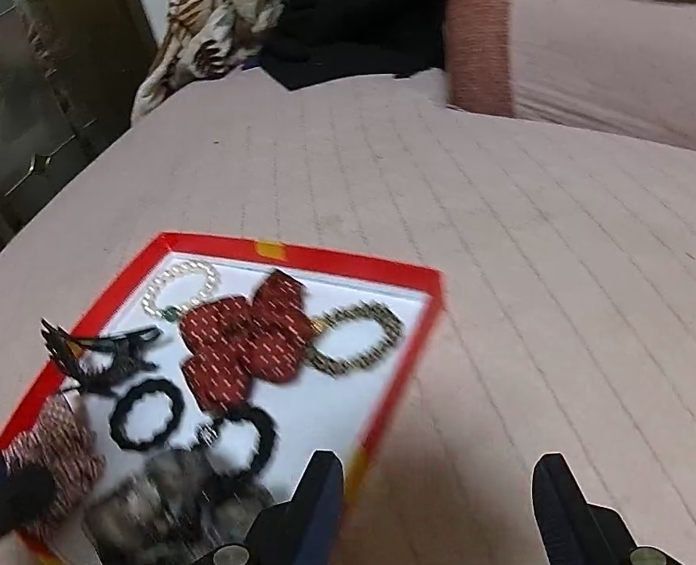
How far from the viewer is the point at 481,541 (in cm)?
19.6

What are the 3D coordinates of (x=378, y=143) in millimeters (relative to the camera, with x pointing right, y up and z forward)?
(28, 145, 497)

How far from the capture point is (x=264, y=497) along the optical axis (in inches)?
7.92

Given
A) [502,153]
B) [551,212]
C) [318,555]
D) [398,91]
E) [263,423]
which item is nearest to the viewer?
[318,555]

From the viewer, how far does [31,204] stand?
0.94 m

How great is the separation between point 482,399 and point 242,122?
49.5 centimetres

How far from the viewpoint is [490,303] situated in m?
0.30

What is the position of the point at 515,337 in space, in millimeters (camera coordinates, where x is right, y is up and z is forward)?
(99, -32, 277)

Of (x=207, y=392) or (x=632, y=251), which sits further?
(x=632, y=251)

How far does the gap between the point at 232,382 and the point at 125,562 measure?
0.386 ft

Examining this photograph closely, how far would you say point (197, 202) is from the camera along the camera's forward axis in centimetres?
49.5

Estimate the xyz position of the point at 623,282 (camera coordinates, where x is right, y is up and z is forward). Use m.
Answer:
(0.179, 0.003, 0.283)

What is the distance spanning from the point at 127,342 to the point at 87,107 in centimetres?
95.7

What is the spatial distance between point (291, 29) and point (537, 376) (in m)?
0.64

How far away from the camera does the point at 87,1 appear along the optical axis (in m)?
0.89

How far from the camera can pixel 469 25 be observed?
0.50 m

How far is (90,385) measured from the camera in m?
0.31

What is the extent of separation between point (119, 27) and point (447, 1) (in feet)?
2.87

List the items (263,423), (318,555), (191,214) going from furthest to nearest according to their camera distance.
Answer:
(191,214) > (263,423) > (318,555)

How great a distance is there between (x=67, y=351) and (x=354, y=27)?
53.4 cm

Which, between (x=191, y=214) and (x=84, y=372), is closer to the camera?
(x=84, y=372)

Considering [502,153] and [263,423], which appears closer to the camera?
[263,423]

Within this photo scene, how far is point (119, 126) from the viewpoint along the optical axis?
1081 mm
